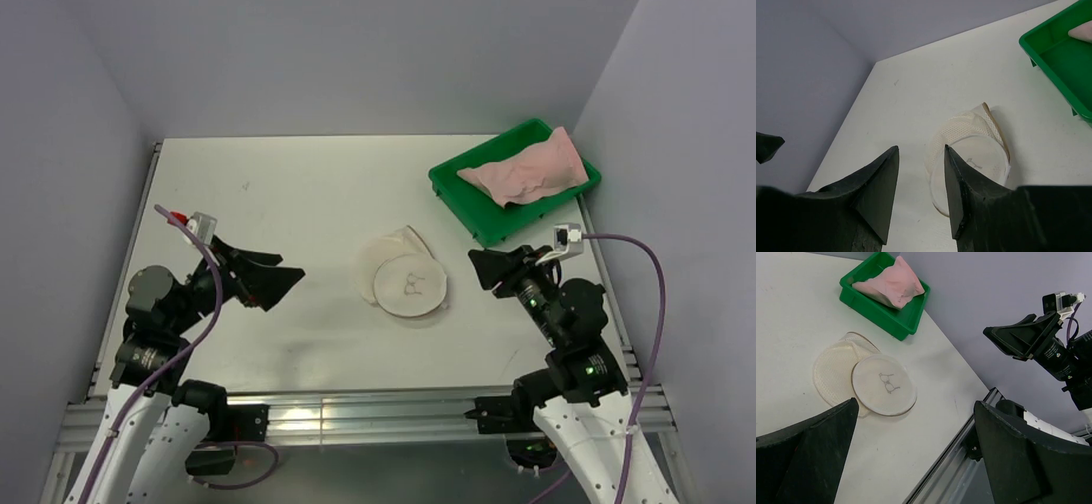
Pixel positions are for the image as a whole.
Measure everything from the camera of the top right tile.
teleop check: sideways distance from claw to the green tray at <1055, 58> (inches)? It's 10.5in to the right.
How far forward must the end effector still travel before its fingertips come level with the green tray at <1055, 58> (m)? About 0.297m along the axis.
